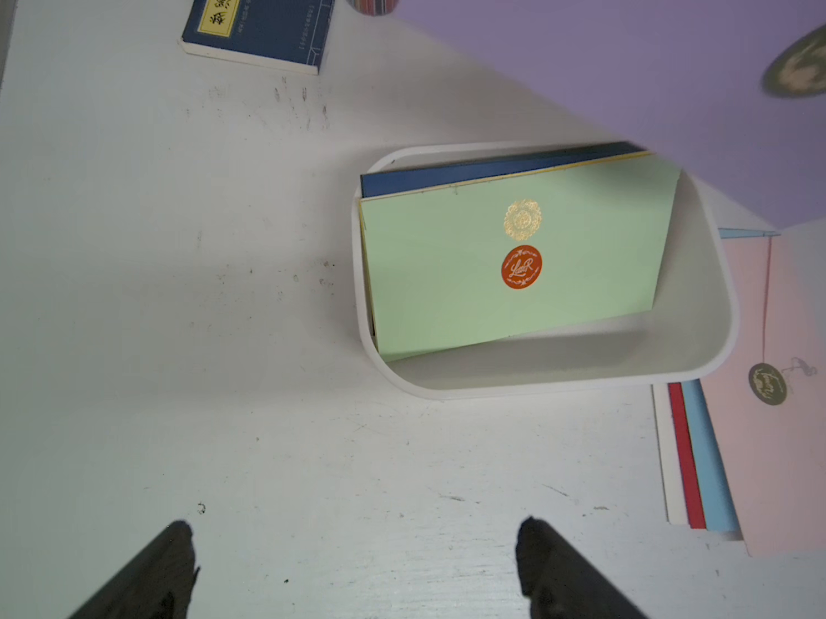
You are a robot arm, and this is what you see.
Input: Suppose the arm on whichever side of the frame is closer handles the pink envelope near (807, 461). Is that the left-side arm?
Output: no
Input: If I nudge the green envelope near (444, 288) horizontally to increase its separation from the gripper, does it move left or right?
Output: right
